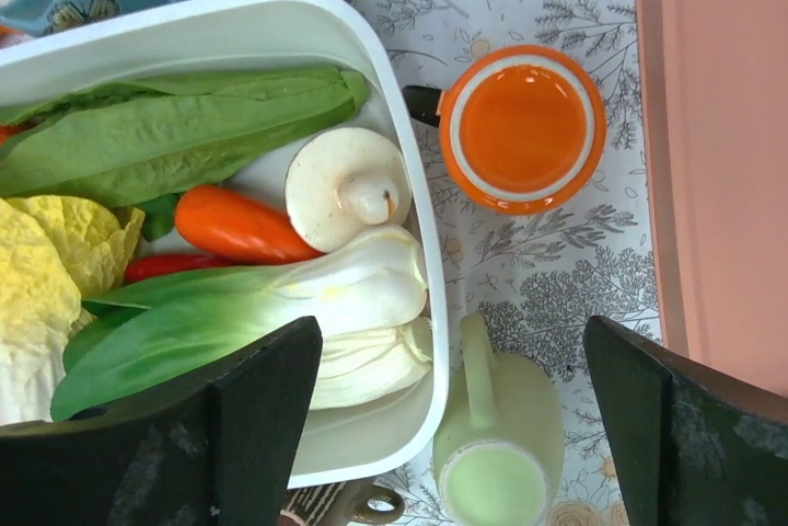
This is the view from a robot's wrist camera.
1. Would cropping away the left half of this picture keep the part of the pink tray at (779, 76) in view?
yes
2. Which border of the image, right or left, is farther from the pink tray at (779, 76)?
left
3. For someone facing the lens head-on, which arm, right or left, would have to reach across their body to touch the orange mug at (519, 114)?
right
